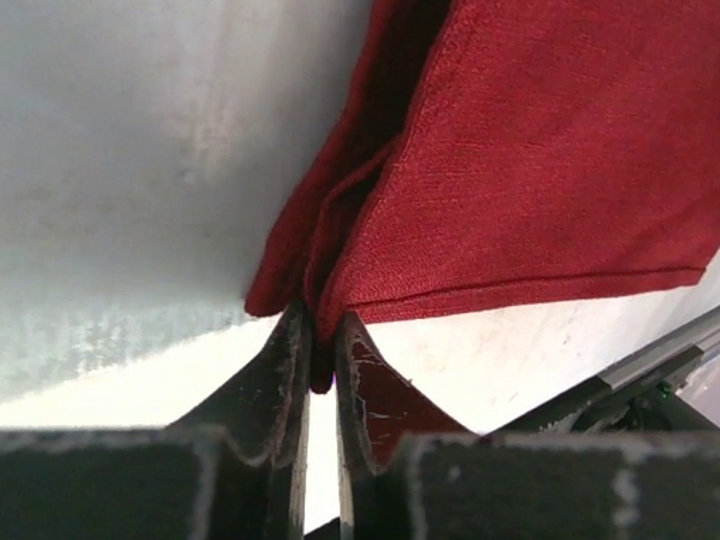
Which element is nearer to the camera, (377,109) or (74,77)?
(74,77)

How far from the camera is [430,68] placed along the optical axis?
0.123 meters

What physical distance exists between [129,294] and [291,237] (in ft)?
0.119

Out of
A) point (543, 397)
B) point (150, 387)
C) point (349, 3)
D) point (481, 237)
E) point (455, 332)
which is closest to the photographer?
point (349, 3)

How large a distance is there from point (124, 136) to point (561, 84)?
114mm

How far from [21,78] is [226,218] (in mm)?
48

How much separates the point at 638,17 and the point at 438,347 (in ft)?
0.401

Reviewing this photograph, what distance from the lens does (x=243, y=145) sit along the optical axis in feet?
0.377

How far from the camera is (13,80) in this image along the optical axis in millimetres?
82

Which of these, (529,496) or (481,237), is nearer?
(529,496)

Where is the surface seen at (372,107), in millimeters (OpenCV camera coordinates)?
(2, -34, 127)

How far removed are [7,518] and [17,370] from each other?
94 millimetres

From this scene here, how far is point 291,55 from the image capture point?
4.33 inches

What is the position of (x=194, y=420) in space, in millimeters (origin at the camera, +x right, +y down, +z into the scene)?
(-22, 20, 82)

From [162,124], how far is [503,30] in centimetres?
7.9

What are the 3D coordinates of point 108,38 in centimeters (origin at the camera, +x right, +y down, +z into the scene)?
(-3.7, -3.4, 8.7)

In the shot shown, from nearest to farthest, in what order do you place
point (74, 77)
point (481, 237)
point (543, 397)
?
point (74, 77), point (481, 237), point (543, 397)

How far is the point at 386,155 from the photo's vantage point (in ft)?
0.440

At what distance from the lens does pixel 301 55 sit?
11.1 cm

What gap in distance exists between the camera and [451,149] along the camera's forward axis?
0.486 feet

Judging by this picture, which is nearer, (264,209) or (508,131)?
(264,209)

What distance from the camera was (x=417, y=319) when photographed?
7.33 inches

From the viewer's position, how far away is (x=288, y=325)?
127 mm
